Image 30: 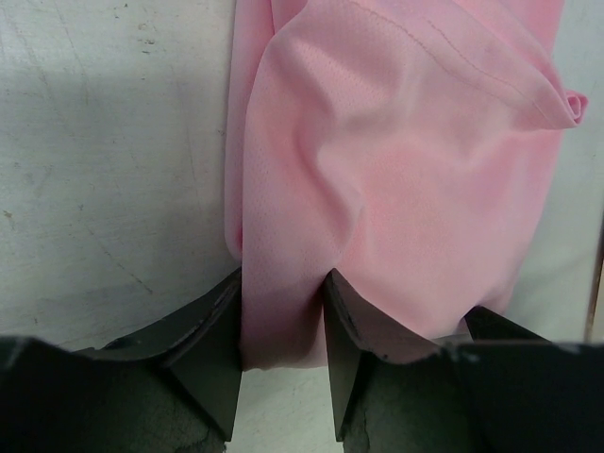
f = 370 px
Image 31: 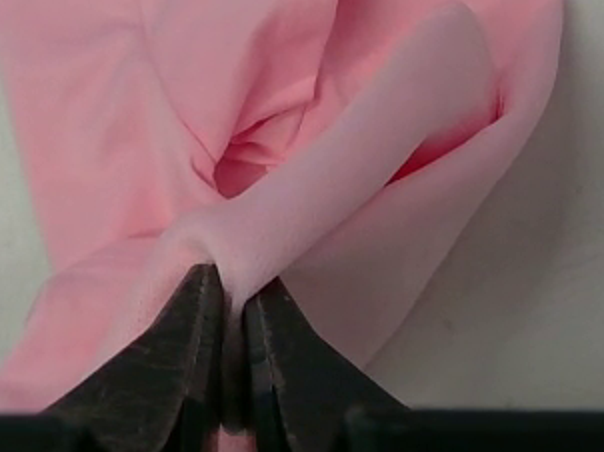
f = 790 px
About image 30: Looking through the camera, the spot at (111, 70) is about 0.112 m away.
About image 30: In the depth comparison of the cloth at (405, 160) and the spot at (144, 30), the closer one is the spot at (144, 30).
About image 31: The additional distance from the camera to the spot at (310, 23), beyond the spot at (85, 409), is 0.204 m.
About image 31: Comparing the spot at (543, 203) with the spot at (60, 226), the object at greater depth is the spot at (60, 226).
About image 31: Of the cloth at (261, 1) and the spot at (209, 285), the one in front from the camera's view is the spot at (209, 285).
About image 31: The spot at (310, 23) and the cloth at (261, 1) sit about 0.021 m from each other.
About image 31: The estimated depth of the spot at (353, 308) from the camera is 0.204 m.
